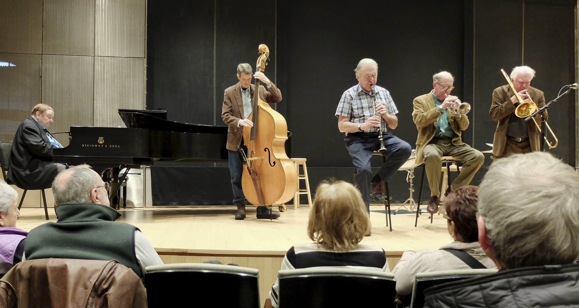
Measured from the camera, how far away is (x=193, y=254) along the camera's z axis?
291 centimetres

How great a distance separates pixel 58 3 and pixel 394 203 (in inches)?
241

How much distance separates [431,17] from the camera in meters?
7.57

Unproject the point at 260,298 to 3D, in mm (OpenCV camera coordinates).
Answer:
(-173, 875, 2660)

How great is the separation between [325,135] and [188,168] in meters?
2.32

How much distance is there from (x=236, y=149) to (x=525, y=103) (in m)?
2.92

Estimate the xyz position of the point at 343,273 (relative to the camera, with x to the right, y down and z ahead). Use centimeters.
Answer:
(17, 38, 138)

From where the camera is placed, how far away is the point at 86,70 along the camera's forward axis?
22.0ft

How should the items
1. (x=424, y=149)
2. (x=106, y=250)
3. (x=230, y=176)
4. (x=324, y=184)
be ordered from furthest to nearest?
(x=230, y=176), (x=424, y=149), (x=324, y=184), (x=106, y=250)

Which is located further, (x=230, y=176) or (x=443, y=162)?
(x=230, y=176)

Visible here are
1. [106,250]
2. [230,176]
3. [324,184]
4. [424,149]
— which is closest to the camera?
[106,250]

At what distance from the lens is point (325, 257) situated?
1646mm

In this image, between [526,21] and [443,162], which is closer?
[443,162]

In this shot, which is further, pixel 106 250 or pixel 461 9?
pixel 461 9

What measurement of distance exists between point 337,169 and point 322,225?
5.49 meters

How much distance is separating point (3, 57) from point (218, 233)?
5120 mm

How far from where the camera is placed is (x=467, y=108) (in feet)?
13.6

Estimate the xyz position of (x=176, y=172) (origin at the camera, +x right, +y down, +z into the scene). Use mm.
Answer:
(-1703, 277, 6633)

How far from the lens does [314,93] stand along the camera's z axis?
7.33 m

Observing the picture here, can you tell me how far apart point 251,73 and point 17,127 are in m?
4.14

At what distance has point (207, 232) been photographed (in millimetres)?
3697

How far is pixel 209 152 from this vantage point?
490 centimetres

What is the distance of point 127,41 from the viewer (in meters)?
6.77
